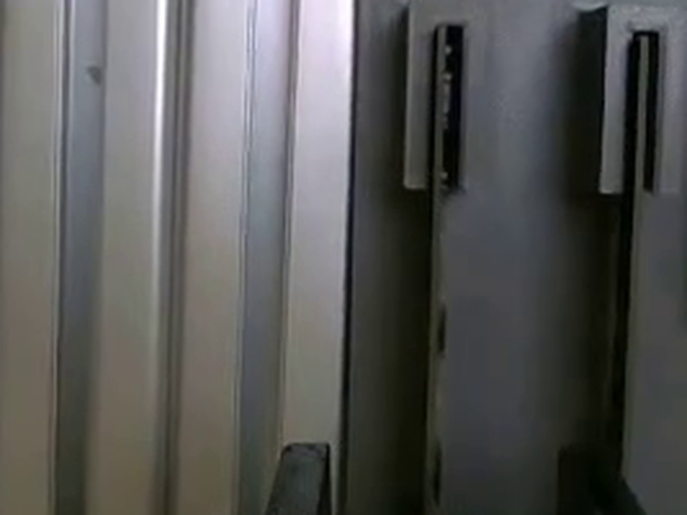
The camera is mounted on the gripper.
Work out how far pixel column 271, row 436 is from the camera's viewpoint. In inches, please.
8.8 in

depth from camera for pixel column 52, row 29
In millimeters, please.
212 mm

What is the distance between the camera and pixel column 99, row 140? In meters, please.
0.217 m

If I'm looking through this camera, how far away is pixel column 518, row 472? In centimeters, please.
21.7 cm

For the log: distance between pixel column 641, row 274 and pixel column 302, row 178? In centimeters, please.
7.4 cm

